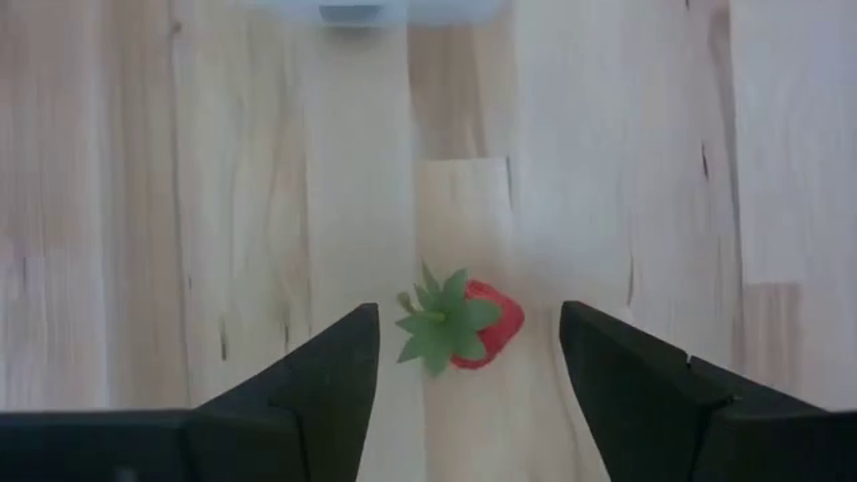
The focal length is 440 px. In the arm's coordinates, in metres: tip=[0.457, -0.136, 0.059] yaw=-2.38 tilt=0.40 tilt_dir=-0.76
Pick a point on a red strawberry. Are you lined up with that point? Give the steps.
Red strawberry: at (461, 323)
Going straight down, the gripper lands at: (460, 297)
Gap right in the picture ~ 0.000 m
Gap up in the picture ~ -0.010 m
Picture right, in the arm's axes = (cos(yaw), sin(yaw)) = (cos(-2.38), sin(-2.38)) = (-0.724, -0.690)
Picture up, in the arm's axes = (-sin(yaw), cos(yaw)) = (0.690, -0.724)
Move = gap right * picture right + gap up * picture up = 0.000 * (-0.724, -0.690) + (-0.010) * (0.690, -0.724) = (-0.007, 0.007) m
New position = tip + move = (0.457, -0.136) + (-0.007, 0.007) = (0.450, -0.129) m
Length of the move = sqrt((-0.007)**2 + 0.007**2) = 0.010 m
Lined up (within 0.02 m)? 0.010 < 0.02, so yes
